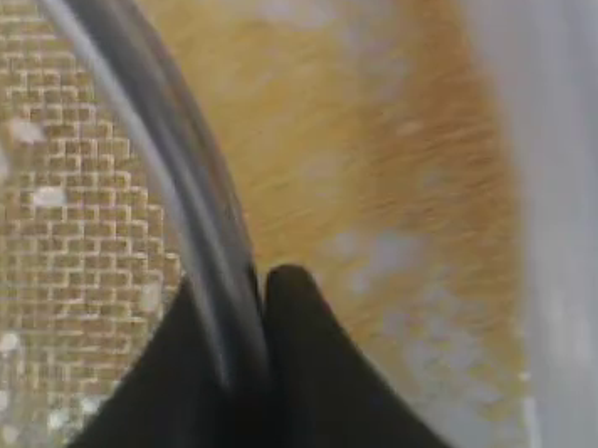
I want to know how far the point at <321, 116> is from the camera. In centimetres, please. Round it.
The point at <321, 116> sits about 15 cm away.
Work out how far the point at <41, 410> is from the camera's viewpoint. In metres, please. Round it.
0.14 m or so.
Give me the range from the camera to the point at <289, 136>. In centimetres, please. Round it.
It's 16 cm away.
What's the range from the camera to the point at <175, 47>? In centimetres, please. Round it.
The point at <175, 47> sits about 15 cm away.
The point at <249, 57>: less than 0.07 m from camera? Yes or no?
No
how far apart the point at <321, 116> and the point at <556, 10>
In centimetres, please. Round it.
About 5 cm apart.
